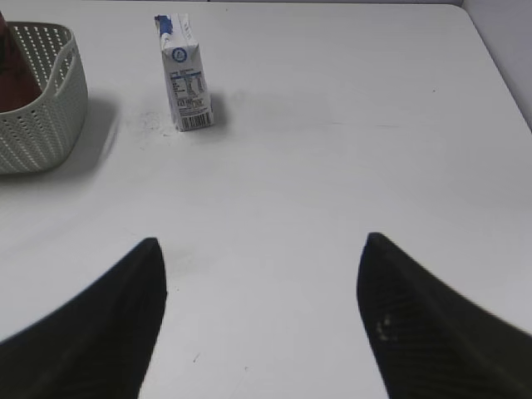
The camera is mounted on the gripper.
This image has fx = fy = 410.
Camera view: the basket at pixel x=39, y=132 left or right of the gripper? Left.
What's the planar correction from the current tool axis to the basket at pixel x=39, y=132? 0.197 meters left, then 0.038 meters down.
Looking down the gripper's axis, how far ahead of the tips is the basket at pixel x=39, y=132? ~0.262 meters.
